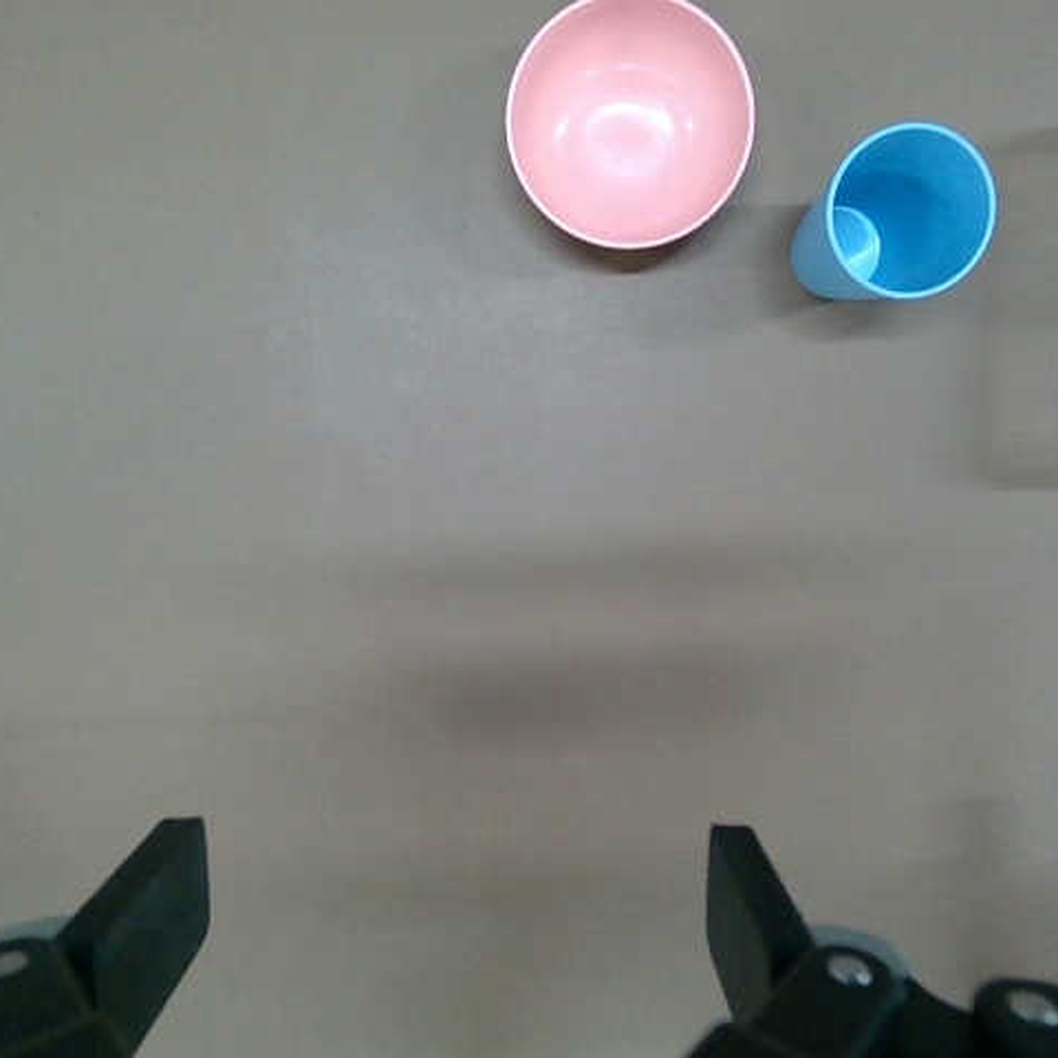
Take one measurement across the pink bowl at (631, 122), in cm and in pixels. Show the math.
Physical size: about 13.6 cm
Edge pixels: (505, 125), (754, 125)
Size in pixels = 754 - 505 = 249 px
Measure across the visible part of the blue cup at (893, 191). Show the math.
Physical size: about 9.5 cm
Edge pixels: (893, 126), (893, 298)
Size in pixels = 298 - 126 = 172 px
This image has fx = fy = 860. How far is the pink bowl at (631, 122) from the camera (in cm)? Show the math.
Depth = focal length * physical size / size in pixels = 860 * 13.6 / 249 = 47.0 cm
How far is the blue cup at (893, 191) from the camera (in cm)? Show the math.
Depth = focal length * physical size / size in pixels = 860 * 9.5 / 172 = 47.5 cm
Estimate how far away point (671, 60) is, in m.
0.480
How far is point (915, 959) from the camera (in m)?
0.579
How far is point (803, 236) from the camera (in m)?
0.489
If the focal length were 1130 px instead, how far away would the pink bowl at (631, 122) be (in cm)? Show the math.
Depth = focal length * physical size / size in pixels = 1130 * 13.6 / 249 = 61.7 cm
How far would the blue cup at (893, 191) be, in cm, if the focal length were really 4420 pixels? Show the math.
Depth = focal length * physical size / size in pixels = 4420 * 9.5 / 172 = 244.1 cm
